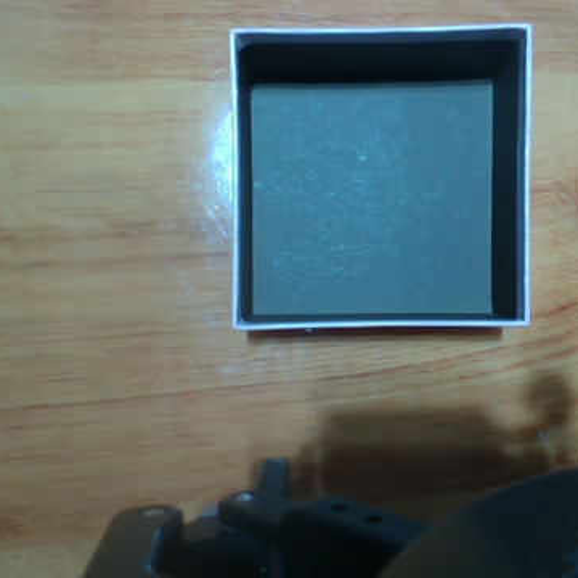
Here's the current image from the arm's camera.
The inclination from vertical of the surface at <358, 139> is 89°.
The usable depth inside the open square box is 7 cm.
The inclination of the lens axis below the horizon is 88°.
